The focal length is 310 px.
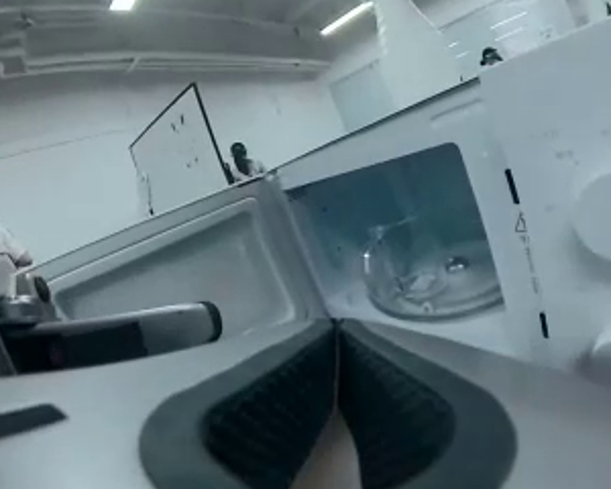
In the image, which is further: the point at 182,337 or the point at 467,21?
the point at 467,21

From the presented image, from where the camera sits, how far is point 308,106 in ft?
17.422

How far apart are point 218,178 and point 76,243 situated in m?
2.005

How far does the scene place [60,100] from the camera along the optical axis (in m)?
2.625

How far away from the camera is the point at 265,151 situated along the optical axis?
14.830ft

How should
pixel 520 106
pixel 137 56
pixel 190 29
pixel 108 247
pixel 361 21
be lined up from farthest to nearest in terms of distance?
pixel 361 21 > pixel 190 29 > pixel 137 56 > pixel 108 247 > pixel 520 106

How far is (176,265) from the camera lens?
0.384 metres

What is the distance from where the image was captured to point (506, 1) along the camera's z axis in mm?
3062

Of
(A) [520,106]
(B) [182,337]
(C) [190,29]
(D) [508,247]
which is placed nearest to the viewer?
(A) [520,106]

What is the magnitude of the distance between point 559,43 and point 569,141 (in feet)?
0.132

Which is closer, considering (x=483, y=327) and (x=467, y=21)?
(x=483, y=327)

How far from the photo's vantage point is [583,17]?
252.1 centimetres

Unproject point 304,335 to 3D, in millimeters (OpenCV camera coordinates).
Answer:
(-1, 31, 105)

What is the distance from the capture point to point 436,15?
380.1cm

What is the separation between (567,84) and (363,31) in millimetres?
5975

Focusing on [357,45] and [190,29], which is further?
[357,45]

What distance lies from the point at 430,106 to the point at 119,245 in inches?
14.24

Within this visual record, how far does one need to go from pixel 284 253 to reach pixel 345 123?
5.789m

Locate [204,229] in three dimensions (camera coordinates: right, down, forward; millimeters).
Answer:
(-130, -17, 393)

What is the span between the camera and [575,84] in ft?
0.264

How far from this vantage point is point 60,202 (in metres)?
2.660

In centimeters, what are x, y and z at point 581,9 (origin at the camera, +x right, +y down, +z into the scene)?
(392.0, -312.0, 247.9)

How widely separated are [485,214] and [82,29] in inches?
157.36
